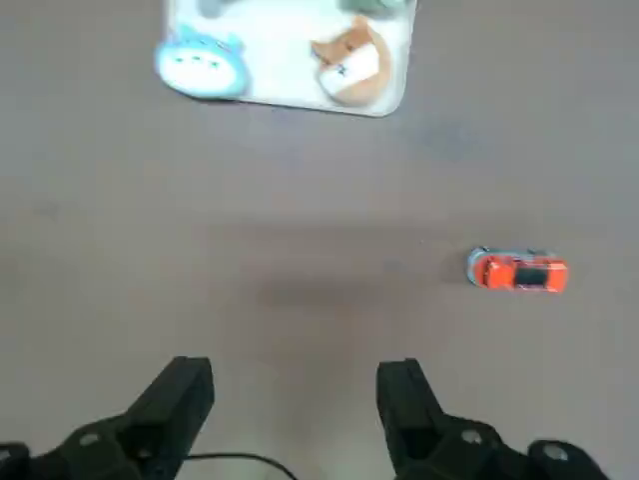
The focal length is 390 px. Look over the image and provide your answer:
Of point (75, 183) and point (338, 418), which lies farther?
point (338, 418)

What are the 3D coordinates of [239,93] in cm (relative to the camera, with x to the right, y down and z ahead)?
(-10.6, -19.2, 49.1)

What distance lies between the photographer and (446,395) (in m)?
0.614

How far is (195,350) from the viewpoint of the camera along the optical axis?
586 millimetres

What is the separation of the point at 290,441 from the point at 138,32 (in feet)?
2.082

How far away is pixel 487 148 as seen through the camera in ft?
1.747

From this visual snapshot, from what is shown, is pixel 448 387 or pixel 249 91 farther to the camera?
pixel 448 387

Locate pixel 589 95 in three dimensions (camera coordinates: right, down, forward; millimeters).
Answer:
(363, -202, 521)

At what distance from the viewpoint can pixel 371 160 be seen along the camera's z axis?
1.746 feet

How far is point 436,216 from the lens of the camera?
551mm

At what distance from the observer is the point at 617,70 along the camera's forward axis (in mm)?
515

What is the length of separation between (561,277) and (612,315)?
0.508 ft

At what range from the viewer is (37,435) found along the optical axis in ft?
2.006

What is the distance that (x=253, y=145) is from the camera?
52.4 centimetres

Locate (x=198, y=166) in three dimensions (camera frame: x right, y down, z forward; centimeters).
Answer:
(-17.0, -10.6, 52.7)

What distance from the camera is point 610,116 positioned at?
528 mm

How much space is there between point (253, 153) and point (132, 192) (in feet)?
0.581

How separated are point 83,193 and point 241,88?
0.266 meters

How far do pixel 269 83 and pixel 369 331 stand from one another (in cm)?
38.1

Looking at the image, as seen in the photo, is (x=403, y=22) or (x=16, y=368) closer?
(x=403, y=22)

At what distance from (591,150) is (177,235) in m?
0.596
